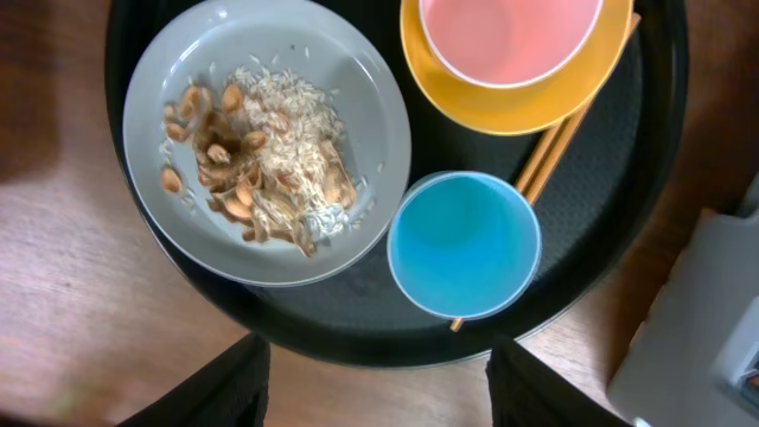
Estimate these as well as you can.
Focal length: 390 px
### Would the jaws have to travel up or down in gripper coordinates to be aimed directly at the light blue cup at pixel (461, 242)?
down

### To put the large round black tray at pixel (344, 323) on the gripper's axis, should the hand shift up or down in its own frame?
down

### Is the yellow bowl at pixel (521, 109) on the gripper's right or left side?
right

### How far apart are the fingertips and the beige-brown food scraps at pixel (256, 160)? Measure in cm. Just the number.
19.0

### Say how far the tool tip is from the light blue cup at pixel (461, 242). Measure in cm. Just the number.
19.0

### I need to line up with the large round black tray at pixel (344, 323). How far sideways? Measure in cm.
left by 2.6

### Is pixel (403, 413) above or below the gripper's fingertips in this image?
below

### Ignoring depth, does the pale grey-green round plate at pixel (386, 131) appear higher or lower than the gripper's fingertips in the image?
higher

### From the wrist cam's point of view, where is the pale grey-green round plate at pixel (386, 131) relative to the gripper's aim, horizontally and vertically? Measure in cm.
right by 0.5 and up by 1.3

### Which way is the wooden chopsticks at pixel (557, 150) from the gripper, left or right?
right

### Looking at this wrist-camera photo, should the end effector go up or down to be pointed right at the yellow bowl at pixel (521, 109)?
up

